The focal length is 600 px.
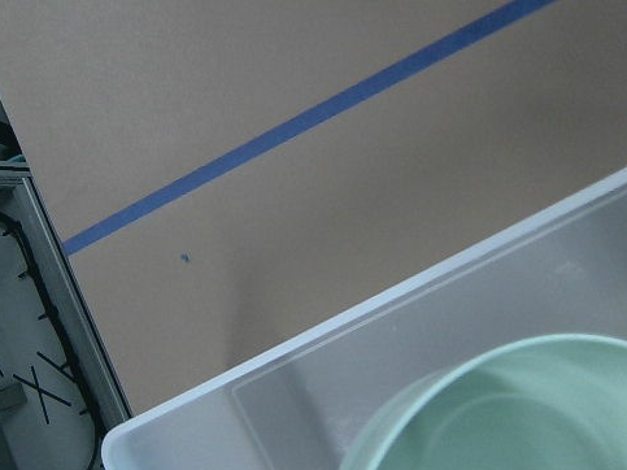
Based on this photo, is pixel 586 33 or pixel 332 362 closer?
pixel 586 33

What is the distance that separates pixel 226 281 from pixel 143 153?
0.09 metres

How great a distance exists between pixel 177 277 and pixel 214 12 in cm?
15.6

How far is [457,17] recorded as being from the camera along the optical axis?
308 mm

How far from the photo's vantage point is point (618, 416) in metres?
0.20

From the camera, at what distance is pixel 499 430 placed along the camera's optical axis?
220mm

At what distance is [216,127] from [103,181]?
8.3cm

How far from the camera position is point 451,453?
221 mm

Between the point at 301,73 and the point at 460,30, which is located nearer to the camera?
the point at 460,30

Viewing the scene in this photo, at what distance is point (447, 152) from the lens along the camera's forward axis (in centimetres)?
31.4

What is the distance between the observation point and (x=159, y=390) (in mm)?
372

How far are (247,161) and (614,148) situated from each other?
0.19m

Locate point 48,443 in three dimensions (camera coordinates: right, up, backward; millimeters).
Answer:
(-584, -460, -1302)

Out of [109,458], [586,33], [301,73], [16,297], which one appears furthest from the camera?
[16,297]

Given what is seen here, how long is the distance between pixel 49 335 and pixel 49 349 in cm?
3.2

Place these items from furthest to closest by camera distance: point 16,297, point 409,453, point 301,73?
point 16,297, point 301,73, point 409,453

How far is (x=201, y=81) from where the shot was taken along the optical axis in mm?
350

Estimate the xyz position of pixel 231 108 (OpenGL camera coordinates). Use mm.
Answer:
(-47, 73, -346)

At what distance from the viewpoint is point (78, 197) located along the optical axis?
0.38 metres

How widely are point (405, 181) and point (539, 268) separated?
0.08 metres

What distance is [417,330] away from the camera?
32.3cm

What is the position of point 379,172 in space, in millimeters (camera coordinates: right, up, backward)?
(35, 34, -325)

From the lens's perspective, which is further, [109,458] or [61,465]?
[61,465]
